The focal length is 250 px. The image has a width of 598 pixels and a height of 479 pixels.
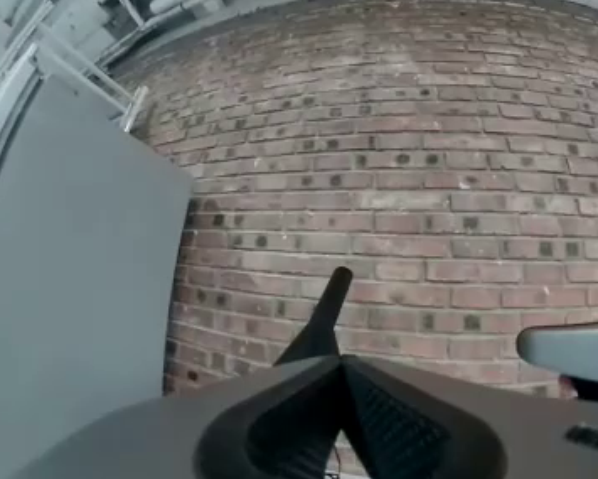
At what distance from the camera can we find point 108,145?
1.581 feet

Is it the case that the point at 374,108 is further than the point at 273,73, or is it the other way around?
the point at 273,73

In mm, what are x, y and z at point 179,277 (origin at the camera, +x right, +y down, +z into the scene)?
(-374, 118, 770)

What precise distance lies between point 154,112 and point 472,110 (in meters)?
1.290

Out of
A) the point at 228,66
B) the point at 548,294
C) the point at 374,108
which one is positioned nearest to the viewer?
the point at 548,294

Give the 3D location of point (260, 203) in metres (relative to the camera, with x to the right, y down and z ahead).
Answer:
(-0.112, -0.104, 0.730)

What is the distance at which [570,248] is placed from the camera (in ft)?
1.356

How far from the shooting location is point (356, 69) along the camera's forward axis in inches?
29.06

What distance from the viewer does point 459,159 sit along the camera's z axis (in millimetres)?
562

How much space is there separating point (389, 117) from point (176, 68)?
113.6cm

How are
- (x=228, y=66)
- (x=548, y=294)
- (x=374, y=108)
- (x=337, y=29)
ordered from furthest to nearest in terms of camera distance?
(x=228, y=66) → (x=337, y=29) → (x=374, y=108) → (x=548, y=294)

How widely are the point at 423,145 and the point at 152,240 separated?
74.9cm

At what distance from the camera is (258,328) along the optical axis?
643mm

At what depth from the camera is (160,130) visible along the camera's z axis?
39.26 inches

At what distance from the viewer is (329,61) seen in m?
0.785

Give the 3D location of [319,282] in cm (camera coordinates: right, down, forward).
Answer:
(4.8, 10.6, 61.8)

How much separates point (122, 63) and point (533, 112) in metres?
2.346

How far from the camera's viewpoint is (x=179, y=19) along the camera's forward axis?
1.247 m

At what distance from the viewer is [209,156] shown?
33.43 inches

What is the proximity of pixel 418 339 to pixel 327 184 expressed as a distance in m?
0.451

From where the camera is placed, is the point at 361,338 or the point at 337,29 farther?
the point at 337,29

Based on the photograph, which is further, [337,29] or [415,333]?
[337,29]

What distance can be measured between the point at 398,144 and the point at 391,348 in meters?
0.524
